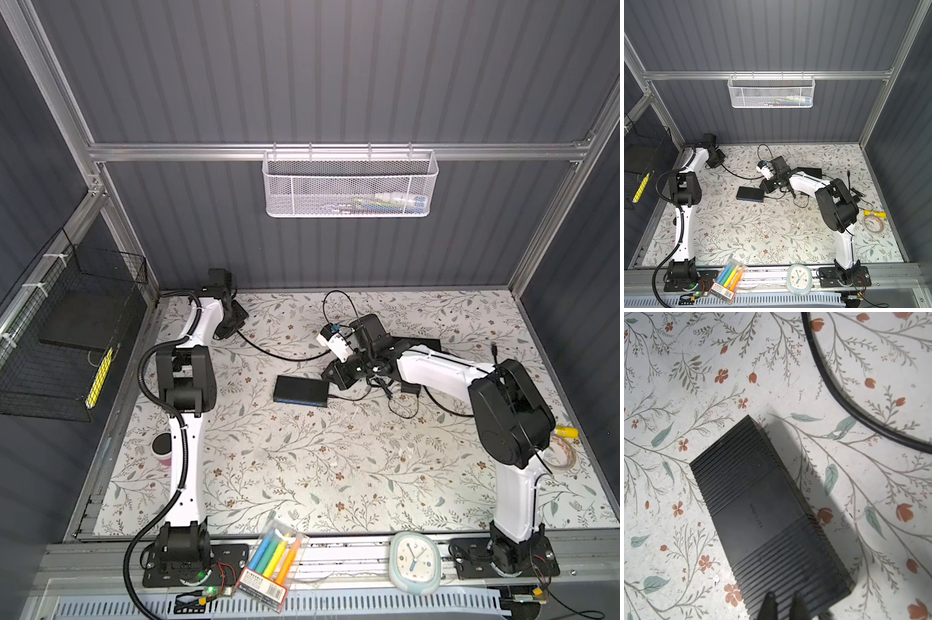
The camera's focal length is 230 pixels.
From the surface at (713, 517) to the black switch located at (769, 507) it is 46 mm.
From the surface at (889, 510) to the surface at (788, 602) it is 87 mm.
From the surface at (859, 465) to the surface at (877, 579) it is 74 mm.
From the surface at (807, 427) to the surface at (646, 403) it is 209 mm.
